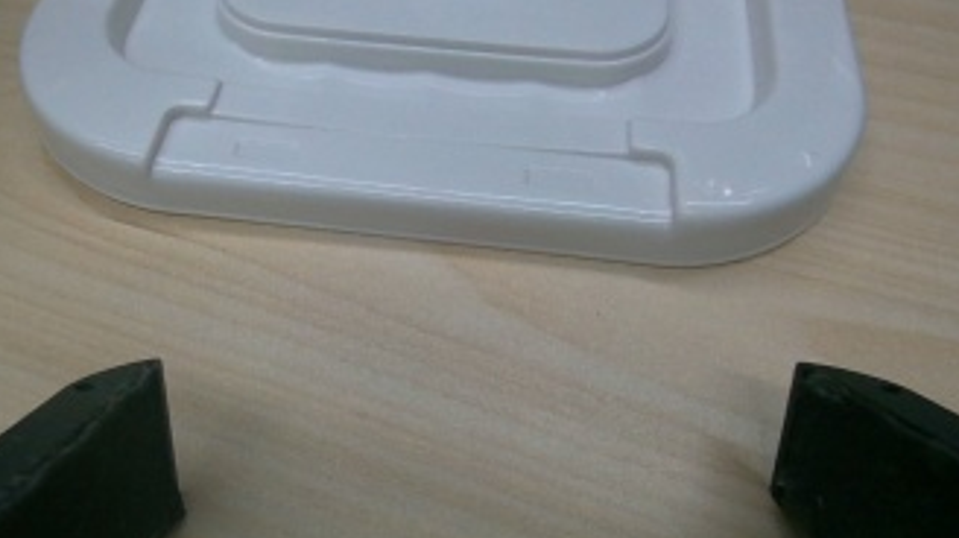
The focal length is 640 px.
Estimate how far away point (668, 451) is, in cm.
10.1
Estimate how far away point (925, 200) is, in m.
0.124
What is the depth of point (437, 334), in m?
0.110
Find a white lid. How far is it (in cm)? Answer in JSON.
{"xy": [597, 124], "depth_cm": 12.5}
